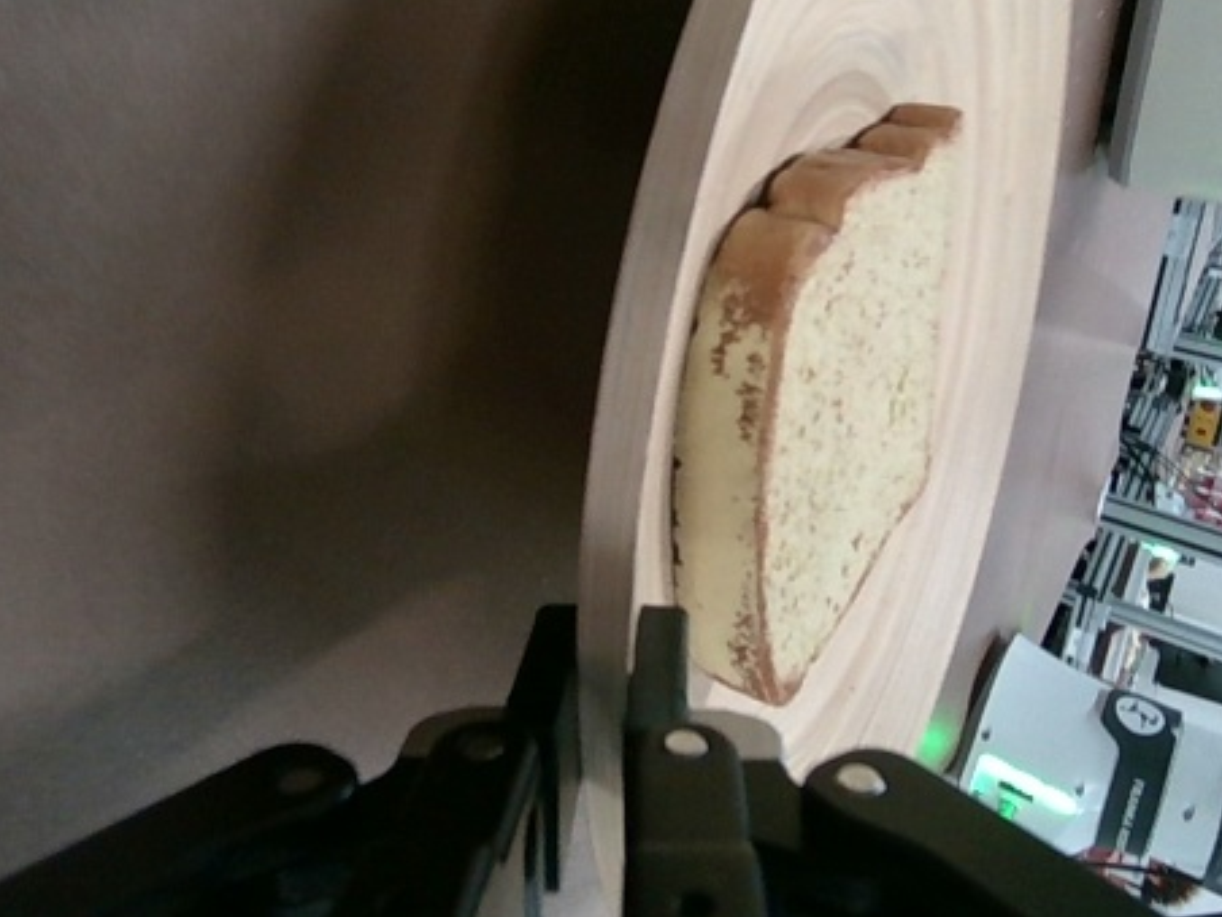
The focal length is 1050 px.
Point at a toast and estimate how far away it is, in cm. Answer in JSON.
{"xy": [842, 380], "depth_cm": 21.7}
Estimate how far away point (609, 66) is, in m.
0.197
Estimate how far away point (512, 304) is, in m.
0.189
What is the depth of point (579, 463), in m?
0.223
